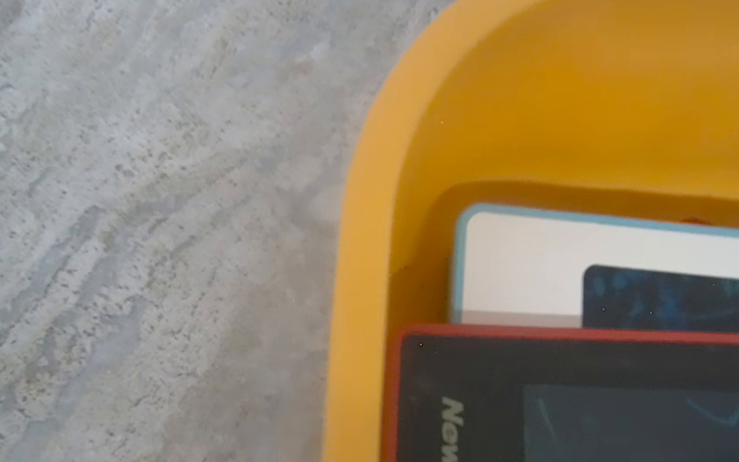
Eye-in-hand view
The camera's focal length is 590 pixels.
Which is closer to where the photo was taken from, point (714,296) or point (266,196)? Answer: Point (714,296) is the nearer one.
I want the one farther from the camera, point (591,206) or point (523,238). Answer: I think point (591,206).
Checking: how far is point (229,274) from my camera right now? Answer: That's 6.2 inches.
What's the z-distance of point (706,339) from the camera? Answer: Close to 5.1 inches.
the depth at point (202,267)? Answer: Depth: 6.2 inches.
